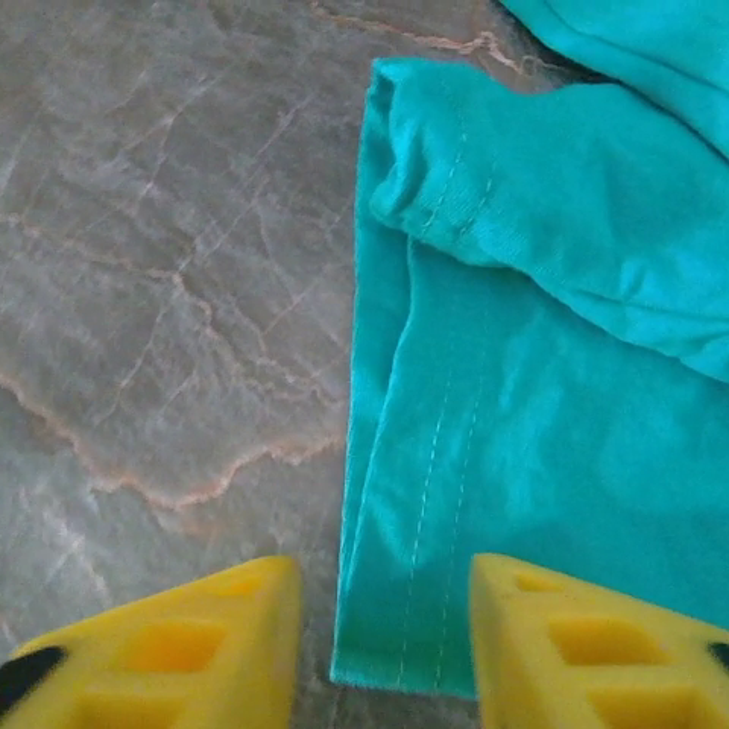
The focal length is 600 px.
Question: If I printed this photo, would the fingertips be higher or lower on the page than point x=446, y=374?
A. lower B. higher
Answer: A

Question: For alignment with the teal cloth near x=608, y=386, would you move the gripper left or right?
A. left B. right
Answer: B

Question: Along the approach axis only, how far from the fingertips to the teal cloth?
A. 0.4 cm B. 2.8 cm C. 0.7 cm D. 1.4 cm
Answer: B

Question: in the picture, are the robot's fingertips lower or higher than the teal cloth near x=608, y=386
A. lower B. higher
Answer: A

